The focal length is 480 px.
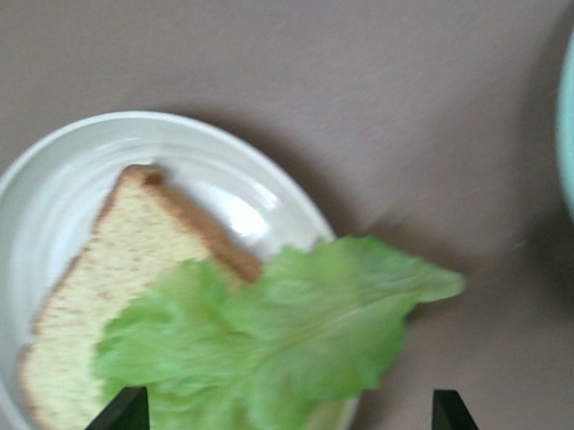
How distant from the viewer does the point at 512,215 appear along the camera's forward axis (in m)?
0.197

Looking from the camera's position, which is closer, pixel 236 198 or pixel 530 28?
pixel 530 28

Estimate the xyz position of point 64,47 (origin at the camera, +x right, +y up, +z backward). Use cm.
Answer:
(-11.0, 8.3, -25.0)

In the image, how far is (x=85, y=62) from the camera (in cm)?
24.8

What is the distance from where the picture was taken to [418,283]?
0.585 feet

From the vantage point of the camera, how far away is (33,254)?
0.840 ft

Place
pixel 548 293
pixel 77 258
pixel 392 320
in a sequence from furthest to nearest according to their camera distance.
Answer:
pixel 77 258
pixel 548 293
pixel 392 320

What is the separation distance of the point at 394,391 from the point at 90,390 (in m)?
0.150

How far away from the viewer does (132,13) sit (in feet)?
0.776

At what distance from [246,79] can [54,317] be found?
0.489 feet

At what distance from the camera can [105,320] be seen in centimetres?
23.7

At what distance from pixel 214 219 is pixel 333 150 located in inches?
2.52

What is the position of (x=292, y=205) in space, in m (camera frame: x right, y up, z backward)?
(0.003, 0.004, -0.206)

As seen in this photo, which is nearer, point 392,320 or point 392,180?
point 392,320

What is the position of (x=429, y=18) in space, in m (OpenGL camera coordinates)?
(0.059, 0.082, -0.197)

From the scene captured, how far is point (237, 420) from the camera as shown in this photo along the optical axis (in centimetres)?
21.1

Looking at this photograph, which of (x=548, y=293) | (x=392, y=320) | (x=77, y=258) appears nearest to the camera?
(x=392, y=320)

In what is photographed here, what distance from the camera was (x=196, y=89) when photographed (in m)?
0.232

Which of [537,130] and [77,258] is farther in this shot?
[77,258]

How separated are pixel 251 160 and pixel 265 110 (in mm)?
32

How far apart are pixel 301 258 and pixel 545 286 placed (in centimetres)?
10.6

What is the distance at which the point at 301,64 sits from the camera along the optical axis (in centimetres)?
21.6

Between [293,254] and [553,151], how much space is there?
0.373 feet
